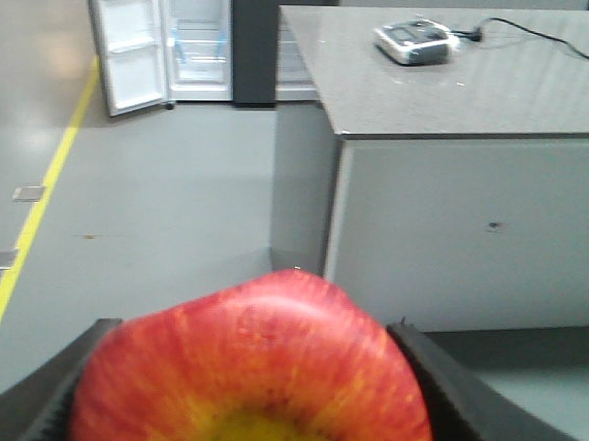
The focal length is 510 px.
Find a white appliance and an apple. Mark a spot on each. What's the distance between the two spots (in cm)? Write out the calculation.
White appliance: at (163, 51), depth ≈ 278.3 cm
Apple: at (262, 386), depth ≈ 8.3 cm
Difference across the image ≈ 112.9 cm
Depth difference = 278.3 - 8.3 = 270.0 cm
Distance = √(difference across the image² + depth difference²) = √(112.9² + 270.0²) = 292.7 cm
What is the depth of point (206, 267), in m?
1.956
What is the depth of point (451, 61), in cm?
118.4
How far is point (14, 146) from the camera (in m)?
2.620
